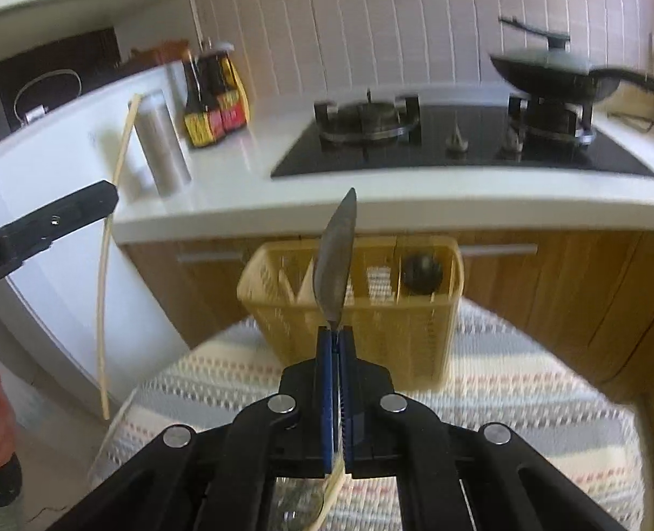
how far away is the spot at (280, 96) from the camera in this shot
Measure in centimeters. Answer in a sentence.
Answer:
The depth of the spot at (280, 96) is 91.1 cm.
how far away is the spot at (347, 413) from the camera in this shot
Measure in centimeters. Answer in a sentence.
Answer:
The depth of the spot at (347, 413) is 8.0 cm.
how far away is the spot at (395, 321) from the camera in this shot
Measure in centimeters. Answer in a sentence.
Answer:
The depth of the spot at (395, 321) is 25.3 cm.
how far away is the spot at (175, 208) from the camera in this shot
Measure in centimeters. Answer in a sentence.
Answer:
The depth of the spot at (175, 208) is 52.8 cm.
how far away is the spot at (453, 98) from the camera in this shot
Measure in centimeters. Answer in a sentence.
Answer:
The depth of the spot at (453, 98) is 78.1 cm.
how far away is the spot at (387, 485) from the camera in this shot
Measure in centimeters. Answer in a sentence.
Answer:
The depth of the spot at (387, 485) is 25.7 cm.
